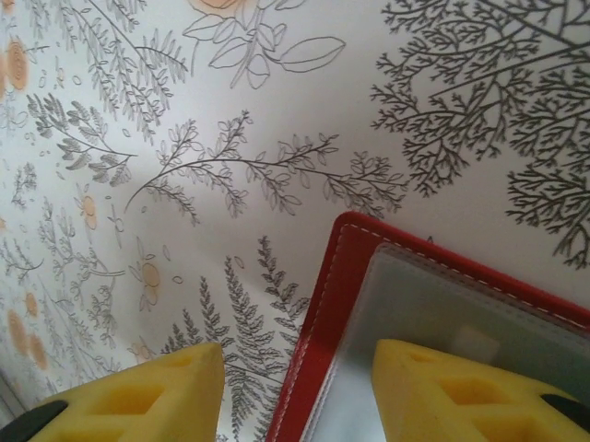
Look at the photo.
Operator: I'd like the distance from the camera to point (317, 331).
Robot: 109 millimeters.
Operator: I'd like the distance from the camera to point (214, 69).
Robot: 119 millimeters.
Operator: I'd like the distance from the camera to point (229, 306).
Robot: 133 millimeters.
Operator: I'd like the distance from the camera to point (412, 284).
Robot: 89 millimeters.
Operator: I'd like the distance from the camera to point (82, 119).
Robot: 175 millimeters.
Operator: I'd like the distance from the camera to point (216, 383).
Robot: 85 millimeters.
